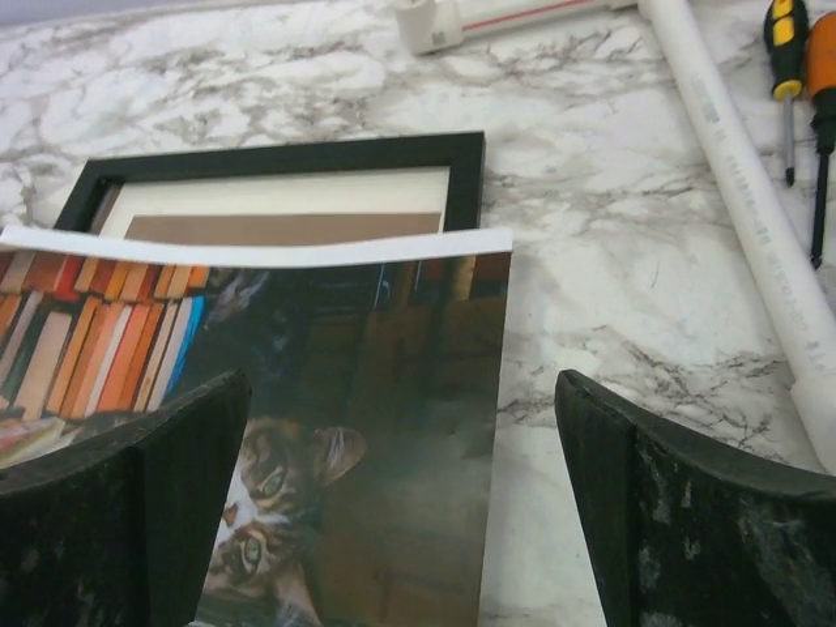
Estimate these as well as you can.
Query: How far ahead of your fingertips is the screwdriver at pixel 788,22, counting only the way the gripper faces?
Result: 284mm
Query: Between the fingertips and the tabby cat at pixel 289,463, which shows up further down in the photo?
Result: The tabby cat at pixel 289,463
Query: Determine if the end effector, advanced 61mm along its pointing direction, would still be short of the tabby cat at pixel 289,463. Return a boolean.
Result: False
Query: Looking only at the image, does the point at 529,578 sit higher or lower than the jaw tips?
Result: Lower
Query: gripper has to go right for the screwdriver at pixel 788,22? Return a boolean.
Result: True
